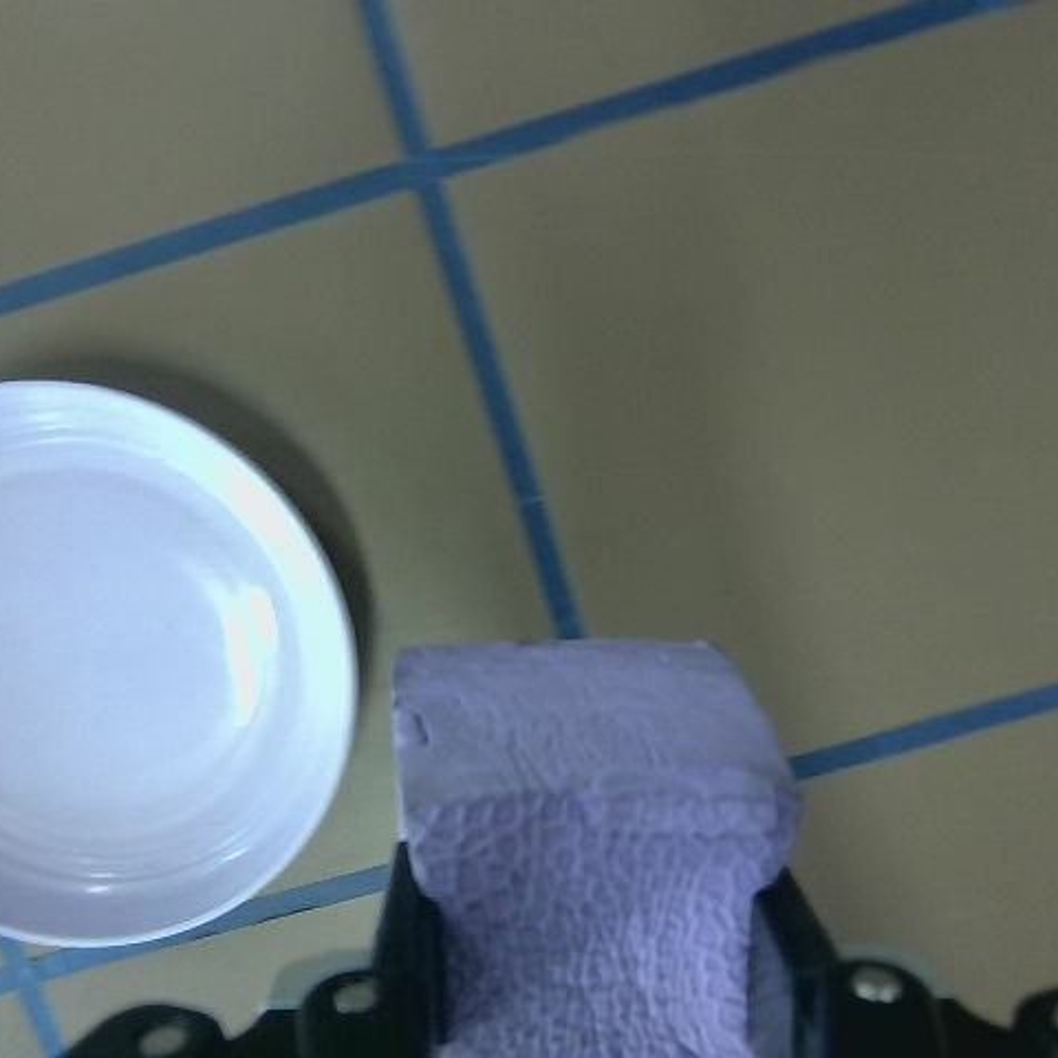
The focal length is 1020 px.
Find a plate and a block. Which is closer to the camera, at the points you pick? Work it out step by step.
Plate: pixel (56, 662), depth ≈ 36.4 cm
Block: pixel (585, 860), depth ≈ 13.6 cm
Depths: 13.6 < 36.4
Closer to the camera: block
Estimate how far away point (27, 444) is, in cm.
34.6
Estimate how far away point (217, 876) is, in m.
0.359
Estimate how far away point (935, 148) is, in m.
0.339
